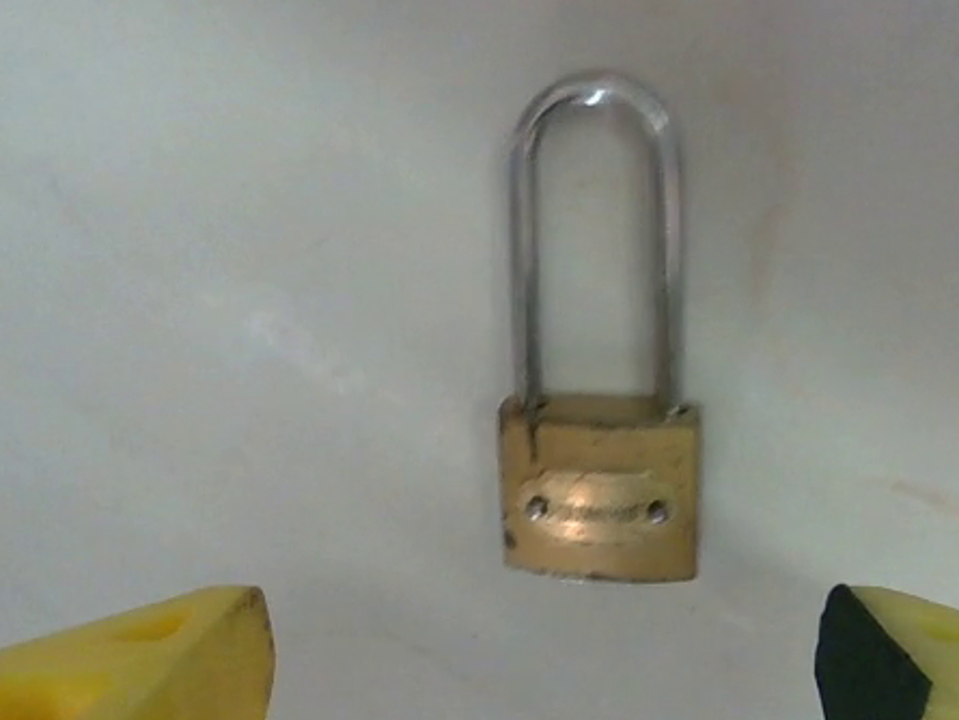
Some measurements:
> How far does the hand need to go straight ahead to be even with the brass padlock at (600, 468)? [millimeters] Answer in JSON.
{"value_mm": 32}
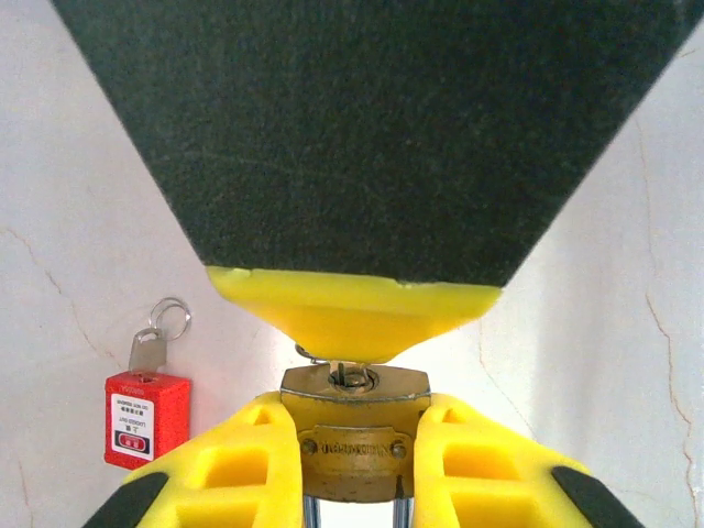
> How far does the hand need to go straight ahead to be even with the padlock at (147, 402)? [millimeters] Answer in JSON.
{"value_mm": 90}
